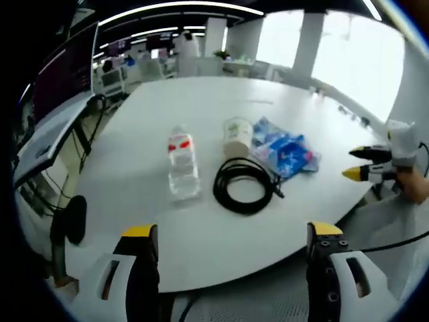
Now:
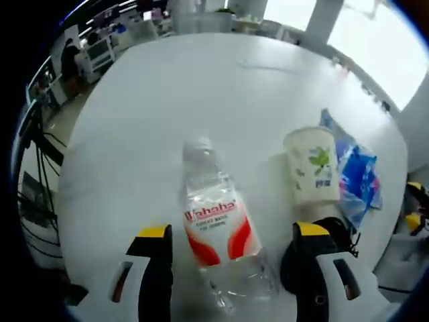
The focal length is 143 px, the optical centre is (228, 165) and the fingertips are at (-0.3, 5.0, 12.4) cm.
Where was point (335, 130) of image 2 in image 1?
[272, 127]
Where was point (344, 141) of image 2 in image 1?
[278, 132]
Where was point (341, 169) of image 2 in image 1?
[268, 145]
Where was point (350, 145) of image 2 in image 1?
[282, 134]
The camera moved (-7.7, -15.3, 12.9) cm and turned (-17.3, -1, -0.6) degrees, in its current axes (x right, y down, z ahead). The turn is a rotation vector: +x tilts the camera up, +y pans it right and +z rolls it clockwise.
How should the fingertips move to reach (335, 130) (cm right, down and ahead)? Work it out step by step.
Match in image 1: (272, 127)
Lens distortion: too large to triangulate
Depth ≈ 21.9 cm
Right of the camera ≈ 21.4 cm
Down from the camera ≈ -6.9 cm
From the fingertips = (right, down, depth) - fingertips = (21.4, -6.9, 21.9) - (-0.3, 5.0, 12.4) = (21.7, -11.9, 9.5) cm
Between the fingers? no
